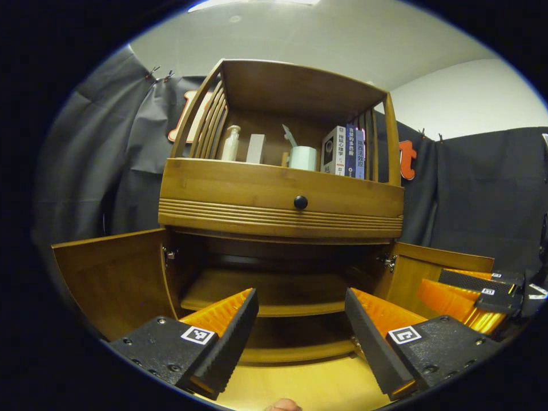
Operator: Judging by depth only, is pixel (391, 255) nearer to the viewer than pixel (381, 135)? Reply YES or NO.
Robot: YES
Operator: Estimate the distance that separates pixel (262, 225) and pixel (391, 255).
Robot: around 30 centimetres
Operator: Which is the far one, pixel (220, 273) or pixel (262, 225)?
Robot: pixel (220, 273)
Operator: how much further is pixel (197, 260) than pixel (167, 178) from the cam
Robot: around 24 centimetres
